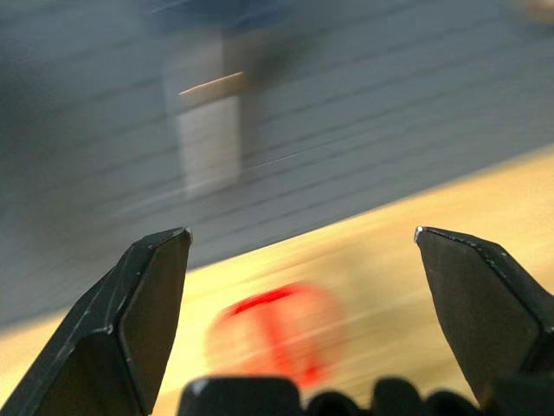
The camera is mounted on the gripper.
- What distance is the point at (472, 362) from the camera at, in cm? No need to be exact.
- Roughly 8 cm
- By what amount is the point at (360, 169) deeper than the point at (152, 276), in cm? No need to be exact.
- Roughly 23 cm
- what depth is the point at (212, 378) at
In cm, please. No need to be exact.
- Roughly 5 cm
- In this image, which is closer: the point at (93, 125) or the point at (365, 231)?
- The point at (93, 125)
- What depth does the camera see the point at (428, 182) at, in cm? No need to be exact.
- Roughly 34 cm
